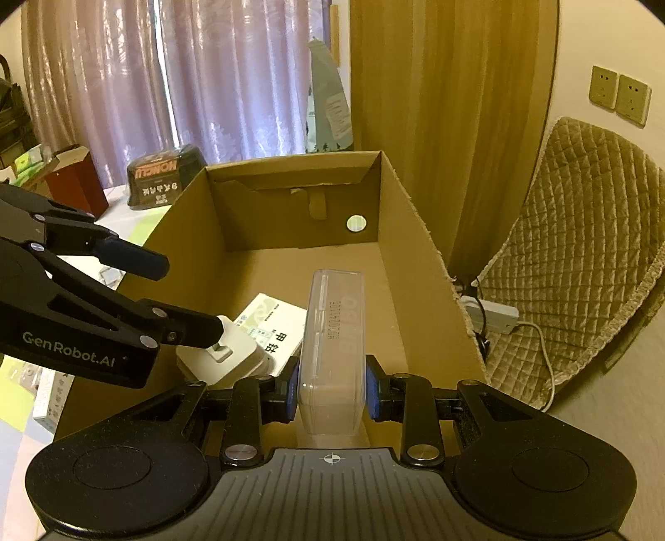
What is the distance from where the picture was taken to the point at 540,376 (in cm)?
53.2

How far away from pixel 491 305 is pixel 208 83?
148.5 centimetres

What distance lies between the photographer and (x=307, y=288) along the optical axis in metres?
0.354

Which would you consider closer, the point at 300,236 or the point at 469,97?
the point at 300,236

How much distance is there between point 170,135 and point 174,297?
1.471 meters

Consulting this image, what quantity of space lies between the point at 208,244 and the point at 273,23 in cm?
127.9

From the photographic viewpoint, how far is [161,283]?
23.2 cm

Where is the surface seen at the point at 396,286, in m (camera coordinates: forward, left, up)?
(0.310, -0.065, 0.002)

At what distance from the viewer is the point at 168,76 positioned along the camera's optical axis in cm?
108.4

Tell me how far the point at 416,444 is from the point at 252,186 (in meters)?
0.340

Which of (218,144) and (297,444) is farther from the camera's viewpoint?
(218,144)

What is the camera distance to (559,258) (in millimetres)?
517

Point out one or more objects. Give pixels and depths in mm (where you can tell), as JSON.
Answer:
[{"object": "power strip", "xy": [491, 314], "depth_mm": 651}, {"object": "clear plastic case", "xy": [333, 354]}, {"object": "small white packet", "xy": [46, 400]}]

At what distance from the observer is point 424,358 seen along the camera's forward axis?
0.707ft

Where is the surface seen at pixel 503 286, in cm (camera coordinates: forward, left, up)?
(71.6, -44.3, 0.4)

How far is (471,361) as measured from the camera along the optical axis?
132 millimetres

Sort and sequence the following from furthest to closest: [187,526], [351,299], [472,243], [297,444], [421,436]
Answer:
[472,243] → [297,444] → [351,299] → [421,436] → [187,526]

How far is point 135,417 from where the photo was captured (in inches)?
2.53
